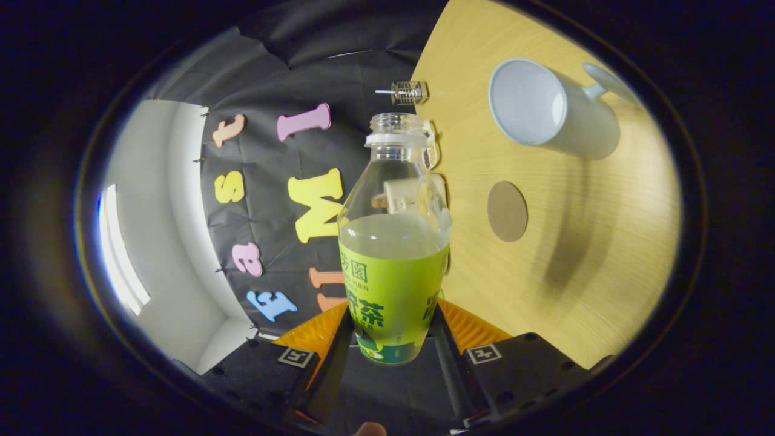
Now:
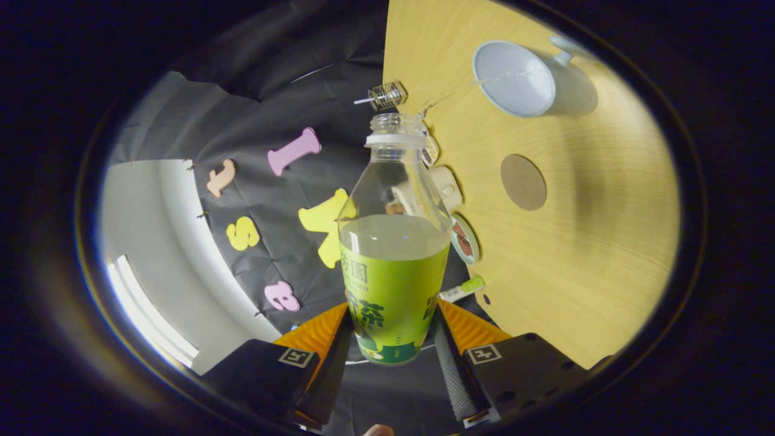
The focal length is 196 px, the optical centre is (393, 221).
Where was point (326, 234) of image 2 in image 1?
[308, 208]
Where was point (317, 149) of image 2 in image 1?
[326, 125]
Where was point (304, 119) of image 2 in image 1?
[324, 95]
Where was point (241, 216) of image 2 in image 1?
[233, 170]
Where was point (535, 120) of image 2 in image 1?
[539, 152]
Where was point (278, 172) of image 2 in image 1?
[282, 137]
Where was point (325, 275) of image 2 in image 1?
[296, 248]
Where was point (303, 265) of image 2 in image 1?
[277, 232]
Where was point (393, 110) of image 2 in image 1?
[410, 108]
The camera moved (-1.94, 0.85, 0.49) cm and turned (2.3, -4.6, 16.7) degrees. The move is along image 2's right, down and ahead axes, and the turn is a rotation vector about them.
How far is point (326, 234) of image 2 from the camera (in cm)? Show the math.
In image 1: (308, 208)
Lens distortion: small
Without the rotation = (308, 208) rotated by (-2.3, 4.6, -16.7) degrees = (327, 238)
Disparity in y = 238 - 234 = 4 px, too small to triangulate
Depth ~ 84.1 cm
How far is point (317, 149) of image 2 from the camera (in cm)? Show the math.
In image 1: (326, 125)
Lens distortion: too large to triangulate
Depth ~ 74.8 cm
